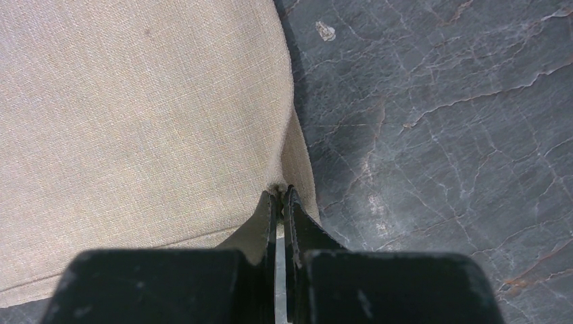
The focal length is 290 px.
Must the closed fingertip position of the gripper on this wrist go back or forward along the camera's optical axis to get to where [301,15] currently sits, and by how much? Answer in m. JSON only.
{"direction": "back", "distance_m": 0.018}

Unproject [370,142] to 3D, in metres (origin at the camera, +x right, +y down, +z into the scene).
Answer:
(0.042, -0.010, 0.142)

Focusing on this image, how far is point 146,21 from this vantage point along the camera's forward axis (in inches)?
5.60

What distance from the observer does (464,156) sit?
0.450 ft

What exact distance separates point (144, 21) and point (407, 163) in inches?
5.75

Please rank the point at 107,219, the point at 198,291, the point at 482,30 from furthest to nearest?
the point at 107,219, the point at 482,30, the point at 198,291

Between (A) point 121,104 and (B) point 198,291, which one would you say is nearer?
(B) point 198,291

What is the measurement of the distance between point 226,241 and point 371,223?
0.09 m

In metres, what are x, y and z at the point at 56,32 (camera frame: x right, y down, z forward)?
(-0.118, -0.068, 0.150)

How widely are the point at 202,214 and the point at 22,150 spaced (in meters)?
0.12

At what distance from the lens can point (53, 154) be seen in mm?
169

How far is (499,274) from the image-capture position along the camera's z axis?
0.15 m

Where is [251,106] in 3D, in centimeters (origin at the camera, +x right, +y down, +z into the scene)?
(-1.7, -2.8, 14.6)

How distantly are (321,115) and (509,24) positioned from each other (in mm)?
86

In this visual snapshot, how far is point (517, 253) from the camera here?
0.14 meters

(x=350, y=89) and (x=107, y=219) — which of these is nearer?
(x=350, y=89)

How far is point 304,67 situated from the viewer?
0.14 metres

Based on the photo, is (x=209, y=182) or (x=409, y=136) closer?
(x=409, y=136)

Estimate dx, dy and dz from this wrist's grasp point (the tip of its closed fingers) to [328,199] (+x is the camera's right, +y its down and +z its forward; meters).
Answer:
(0.024, 0.002, 0.003)

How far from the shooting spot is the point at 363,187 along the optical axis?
0.485 feet

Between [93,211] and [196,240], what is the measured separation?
66 mm

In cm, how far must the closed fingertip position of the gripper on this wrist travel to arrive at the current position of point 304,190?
1.2

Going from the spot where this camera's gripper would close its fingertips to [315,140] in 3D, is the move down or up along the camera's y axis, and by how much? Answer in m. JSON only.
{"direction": "up", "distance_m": 0.028}

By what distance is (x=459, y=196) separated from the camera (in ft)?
0.47

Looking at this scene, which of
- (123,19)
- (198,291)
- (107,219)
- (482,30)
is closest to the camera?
(198,291)

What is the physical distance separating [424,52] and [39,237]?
0.25 metres

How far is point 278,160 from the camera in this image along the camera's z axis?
150 mm
